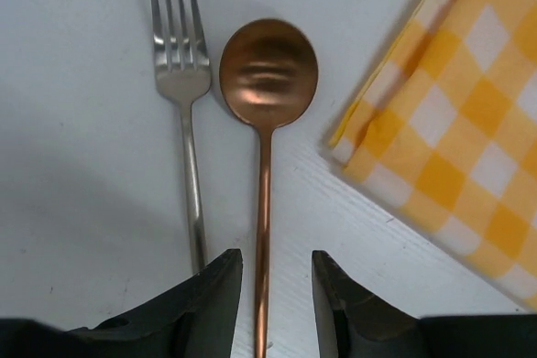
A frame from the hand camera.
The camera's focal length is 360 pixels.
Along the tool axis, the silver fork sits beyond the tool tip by 88 millimetres.
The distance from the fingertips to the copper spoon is 90 millimetres.
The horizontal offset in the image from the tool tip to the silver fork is 50 millimetres to the left.
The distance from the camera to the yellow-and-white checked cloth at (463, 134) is 200 millimetres.
